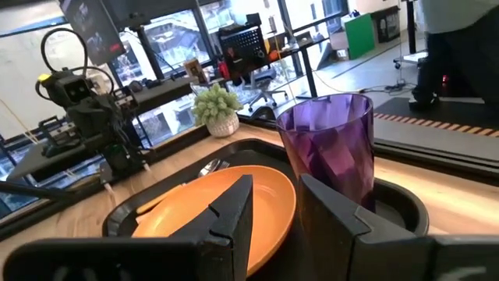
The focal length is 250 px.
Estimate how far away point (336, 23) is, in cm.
479.8
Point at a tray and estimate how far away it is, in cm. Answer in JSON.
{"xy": [401, 208], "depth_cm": 30.3}
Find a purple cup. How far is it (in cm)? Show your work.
Pixel: (344, 151)
Opposite edges: (286, 153), (372, 152)
Size in pixels = sqrt((372 - 286)^2 + (153 - 152)^2) = 86 px
Physical size ≈ 7.6 cm
Depth = focal length * physical size / size in pixels = 250 * 7.6 / 86 = 22.1 cm
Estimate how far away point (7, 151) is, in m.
2.651
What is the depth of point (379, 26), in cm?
514.6
